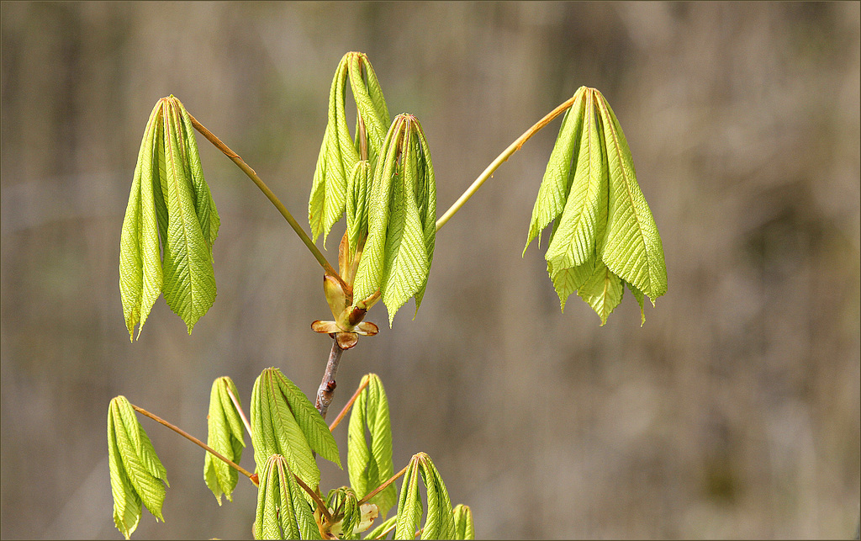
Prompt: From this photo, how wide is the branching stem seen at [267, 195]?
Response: 0.2cm

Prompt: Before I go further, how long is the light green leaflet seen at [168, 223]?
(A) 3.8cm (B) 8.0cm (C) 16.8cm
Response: B

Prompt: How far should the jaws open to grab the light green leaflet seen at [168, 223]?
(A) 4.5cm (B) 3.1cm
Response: B

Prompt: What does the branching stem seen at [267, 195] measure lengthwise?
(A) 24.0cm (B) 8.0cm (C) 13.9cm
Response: B

